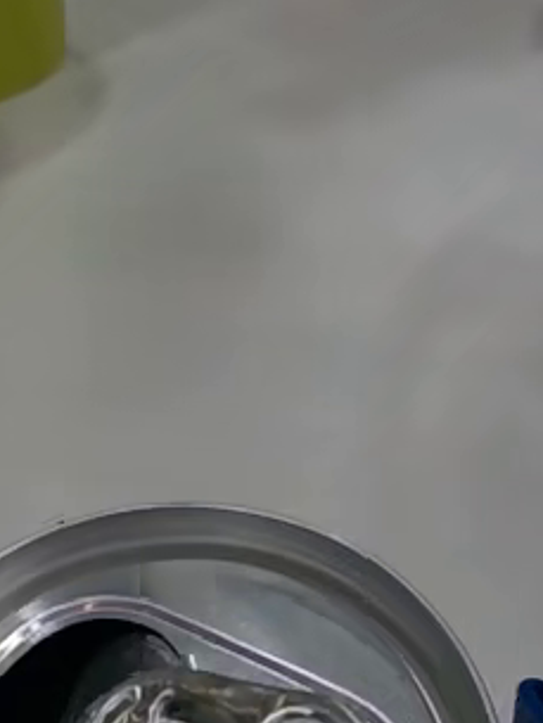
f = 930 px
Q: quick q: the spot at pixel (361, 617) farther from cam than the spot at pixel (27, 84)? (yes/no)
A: no
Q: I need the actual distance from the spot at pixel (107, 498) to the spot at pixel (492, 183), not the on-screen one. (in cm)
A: 21.4 centimeters
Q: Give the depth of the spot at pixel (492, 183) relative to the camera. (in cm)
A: 37.7 centimeters
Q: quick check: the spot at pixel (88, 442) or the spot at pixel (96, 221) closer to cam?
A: the spot at pixel (88, 442)
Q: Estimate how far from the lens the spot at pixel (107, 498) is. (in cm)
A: 23.9 centimeters
